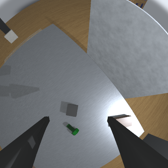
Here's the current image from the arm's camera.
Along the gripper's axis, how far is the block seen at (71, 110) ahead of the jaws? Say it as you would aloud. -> One hundred forty-eight millimetres.
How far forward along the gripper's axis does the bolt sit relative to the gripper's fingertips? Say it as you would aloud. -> One hundred thirty-two millimetres.
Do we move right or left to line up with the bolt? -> Left.
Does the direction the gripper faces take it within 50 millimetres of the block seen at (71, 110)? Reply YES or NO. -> NO.
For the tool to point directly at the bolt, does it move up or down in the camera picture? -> Down.
